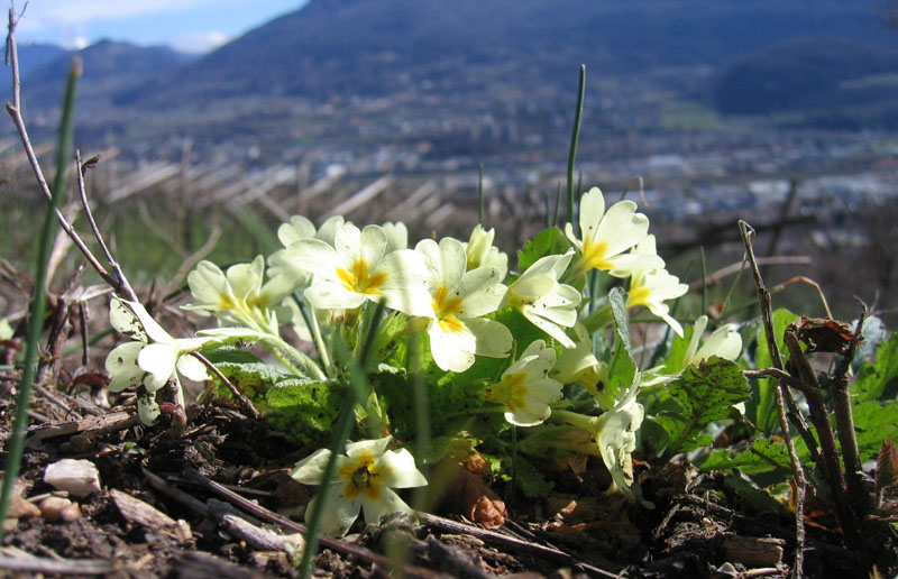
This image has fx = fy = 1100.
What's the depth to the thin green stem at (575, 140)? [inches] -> 13.2
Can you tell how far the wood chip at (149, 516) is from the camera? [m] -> 0.265
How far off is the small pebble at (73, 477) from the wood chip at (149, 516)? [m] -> 0.022
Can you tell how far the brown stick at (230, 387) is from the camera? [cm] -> 29.3
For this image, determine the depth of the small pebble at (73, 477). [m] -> 0.268
